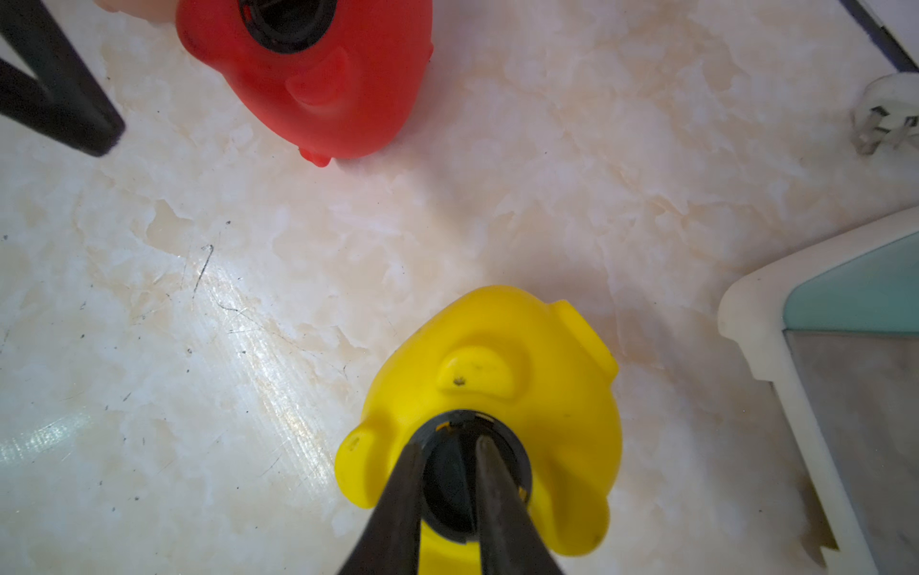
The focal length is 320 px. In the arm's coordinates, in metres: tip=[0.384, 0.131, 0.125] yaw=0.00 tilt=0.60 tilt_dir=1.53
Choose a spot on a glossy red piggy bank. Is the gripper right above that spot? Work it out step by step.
Glossy red piggy bank: at (320, 64)
Where the gripper would land: (449, 448)
Error right in the image ≈ -0.054 m
Error up in the image ≈ 0.134 m
Image right, in the arm's axes = (cos(yaw), sin(yaw)) = (cos(0.00), sin(0.00)) = (1.000, 0.000)
Image up, in the arm's axes = (-sin(yaw), cos(yaw)) = (0.000, 1.000)
Move = error right · image right + error up · image up = -0.054 · (1.000, 0.000) + 0.134 · (0.000, 1.000) = (-0.054, 0.134) m
Target = tip + move = (0.384, 0.131) + (-0.054, 0.134) = (0.330, 0.265) m
Length of the move = √((-0.054)² + 0.134²) = 0.144 m
Lined up (within 0.02 m)? 0.144 ≥ 0.02, so no
